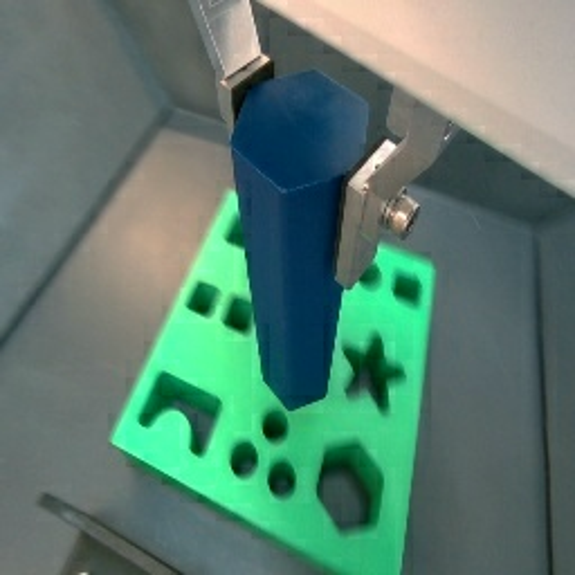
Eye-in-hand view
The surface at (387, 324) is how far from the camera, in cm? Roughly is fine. The camera sees the surface at (387, 324) at a depth of 32cm.
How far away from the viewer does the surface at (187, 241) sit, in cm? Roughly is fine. The surface at (187, 241) has a depth from the camera of 43cm.
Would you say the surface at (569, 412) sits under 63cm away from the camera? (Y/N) Y.
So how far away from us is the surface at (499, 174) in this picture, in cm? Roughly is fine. From the lens, the surface at (499, 174) is about 42cm away.
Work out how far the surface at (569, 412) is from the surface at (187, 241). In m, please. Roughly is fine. A straight line from the surface at (569, 412) to the surface at (187, 241) would be 0.41m long.
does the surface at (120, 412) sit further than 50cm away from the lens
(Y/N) N.
